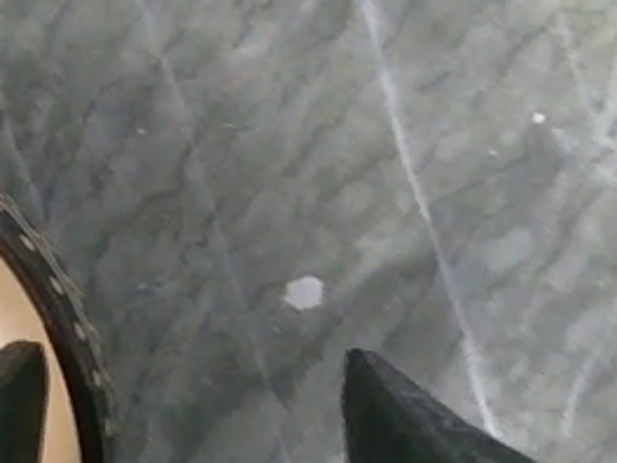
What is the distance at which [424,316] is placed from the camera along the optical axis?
0.603 feet

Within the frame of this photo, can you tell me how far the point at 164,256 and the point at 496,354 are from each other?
0.068 metres

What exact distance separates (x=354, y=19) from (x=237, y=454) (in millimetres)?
90

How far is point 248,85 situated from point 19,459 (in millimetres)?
86

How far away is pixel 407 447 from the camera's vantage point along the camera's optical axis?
0.111 metres

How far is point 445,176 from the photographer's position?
0.180 m

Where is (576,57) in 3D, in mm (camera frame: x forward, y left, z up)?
(177, -49, 32)

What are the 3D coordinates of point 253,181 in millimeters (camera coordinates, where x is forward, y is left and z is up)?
(181, 11, 10)

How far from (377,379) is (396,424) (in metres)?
0.014

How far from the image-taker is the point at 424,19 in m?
0.177

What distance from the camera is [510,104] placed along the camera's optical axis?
0.178 metres

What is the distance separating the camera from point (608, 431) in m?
0.186

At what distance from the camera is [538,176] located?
0.180 meters

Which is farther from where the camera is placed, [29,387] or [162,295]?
[162,295]

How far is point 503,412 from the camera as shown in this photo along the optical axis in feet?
0.610

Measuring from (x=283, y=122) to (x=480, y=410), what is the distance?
69mm

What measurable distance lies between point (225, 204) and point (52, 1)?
0.053 meters

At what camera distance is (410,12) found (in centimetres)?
17.7

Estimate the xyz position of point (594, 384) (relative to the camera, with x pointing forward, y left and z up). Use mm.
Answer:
(185, -55, -30)

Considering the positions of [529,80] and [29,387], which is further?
[529,80]
